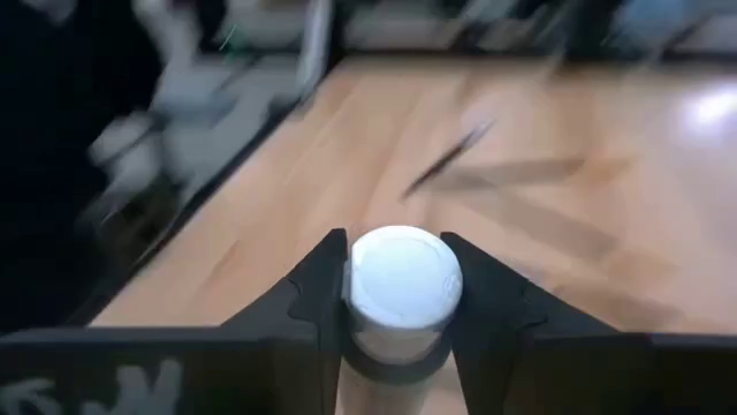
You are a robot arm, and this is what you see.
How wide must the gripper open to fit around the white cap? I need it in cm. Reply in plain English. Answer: Approximately 2.7 cm.
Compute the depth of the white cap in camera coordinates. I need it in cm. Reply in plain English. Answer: The white cap sits about 8.4 cm away.
